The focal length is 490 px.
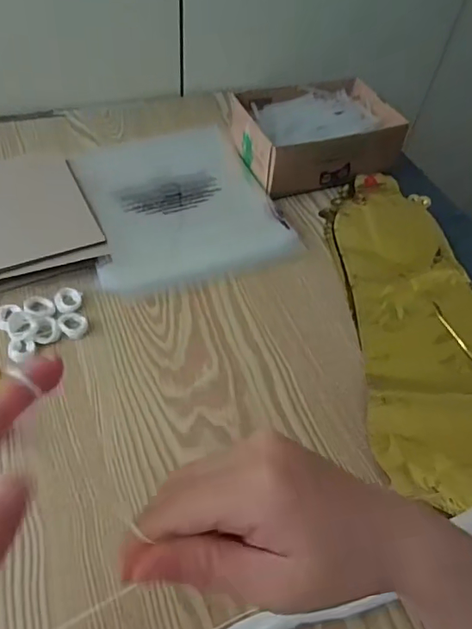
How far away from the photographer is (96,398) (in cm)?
41.2

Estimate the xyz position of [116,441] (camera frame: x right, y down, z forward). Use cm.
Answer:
(-9.4, 10.0, 39.0)

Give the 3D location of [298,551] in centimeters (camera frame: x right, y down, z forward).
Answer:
(2.3, 8.6, 17.9)

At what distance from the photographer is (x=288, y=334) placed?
470 mm

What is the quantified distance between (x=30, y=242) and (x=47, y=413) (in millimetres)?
194

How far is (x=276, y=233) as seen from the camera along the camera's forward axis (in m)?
0.54

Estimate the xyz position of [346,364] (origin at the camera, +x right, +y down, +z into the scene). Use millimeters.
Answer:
(101, 45, 450)

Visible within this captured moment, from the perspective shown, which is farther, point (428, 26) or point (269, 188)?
point (428, 26)

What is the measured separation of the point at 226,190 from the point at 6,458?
0.37 m

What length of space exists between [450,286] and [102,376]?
353 mm

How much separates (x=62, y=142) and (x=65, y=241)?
0.18 m

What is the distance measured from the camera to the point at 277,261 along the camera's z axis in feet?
1.72

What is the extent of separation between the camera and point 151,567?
0.581 feet

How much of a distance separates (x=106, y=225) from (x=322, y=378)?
10.87 inches

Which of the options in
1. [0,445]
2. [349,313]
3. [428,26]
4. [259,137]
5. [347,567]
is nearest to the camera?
[347,567]

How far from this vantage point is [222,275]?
51.0 cm

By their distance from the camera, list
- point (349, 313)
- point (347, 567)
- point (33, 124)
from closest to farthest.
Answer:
point (347, 567), point (349, 313), point (33, 124)

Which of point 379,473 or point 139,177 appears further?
point 139,177

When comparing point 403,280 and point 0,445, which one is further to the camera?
point 403,280

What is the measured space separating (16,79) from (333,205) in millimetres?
469

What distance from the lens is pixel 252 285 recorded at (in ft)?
1.65

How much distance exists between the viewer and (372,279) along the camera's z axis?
517mm

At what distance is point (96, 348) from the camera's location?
443 mm
